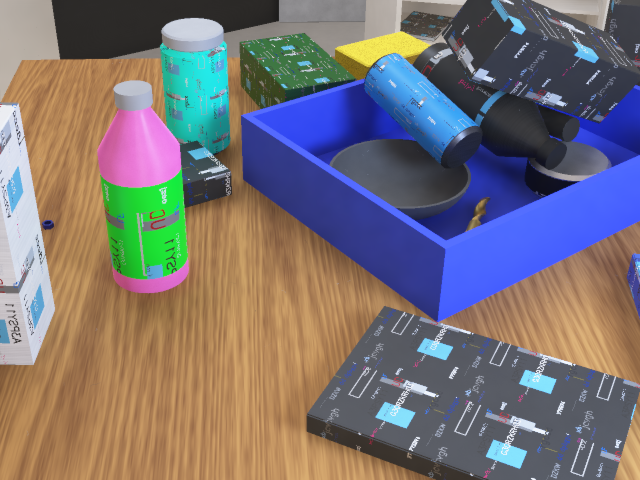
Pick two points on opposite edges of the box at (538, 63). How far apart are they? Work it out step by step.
Real size: about 9.8 cm
Endpoints: (527, 98), (556, 11)
Size in pixels = sqrt((556 - 527)^2 + (98 - 11)^2) = 92 px
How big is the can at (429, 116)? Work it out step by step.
Real size: about 14.0 cm
Endpoints: (374, 62), (471, 156)
Size in pixels = sqrt((471 - 374)^2 + (156 - 62)^2) = 135 px
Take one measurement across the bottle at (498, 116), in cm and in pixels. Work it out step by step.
Real size: about 19.7 cm
Endpoints: (414, 61), (562, 159)
Size in pixels = sqrt((562 - 414)^2 + (159 - 61)^2) = 178 px
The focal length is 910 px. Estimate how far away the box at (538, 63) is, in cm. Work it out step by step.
Depth = focal length * real size / size in pixels = 910 * 9.8 / 92 = 96.9 cm
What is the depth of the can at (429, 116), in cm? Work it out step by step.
Depth = focal length * real size / size in pixels = 910 * 14.0 / 135 = 94.4 cm
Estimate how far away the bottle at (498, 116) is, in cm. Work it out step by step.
Depth = focal length * real size / size in pixels = 910 * 19.7 / 178 = 100.7 cm
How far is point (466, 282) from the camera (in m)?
0.774
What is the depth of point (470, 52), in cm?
88.7
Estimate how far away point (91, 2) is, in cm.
323.8
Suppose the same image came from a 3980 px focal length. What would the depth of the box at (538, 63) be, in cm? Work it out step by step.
Depth = focal length * real size / size in pixels = 3980 * 9.8 / 92 = 424.0 cm
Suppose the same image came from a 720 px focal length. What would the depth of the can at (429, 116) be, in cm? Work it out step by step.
Depth = focal length * real size / size in pixels = 720 * 14.0 / 135 = 74.7 cm
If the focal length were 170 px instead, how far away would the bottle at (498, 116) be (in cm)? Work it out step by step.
Depth = focal length * real size / size in pixels = 170 * 19.7 / 178 = 18.8 cm
